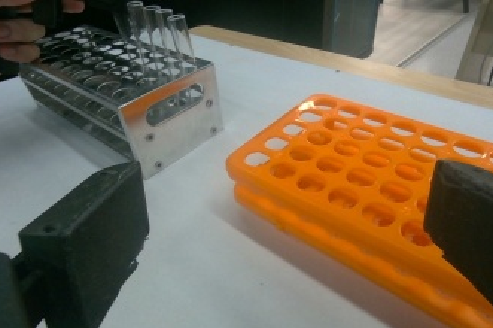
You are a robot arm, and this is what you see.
depth of the orange rack at pixel column 329, row 173 (m): 0.208
the metal test-tube rack at pixel column 133, row 91 width estimate (m): 0.106
estimated 3D distance, the metal test-tube rack at pixel column 133, row 91 to the orange rack at pixel column 329, row 173 (m): 0.171
the metal test-tube rack at pixel column 133, row 91 depth estimate (m): 0.261
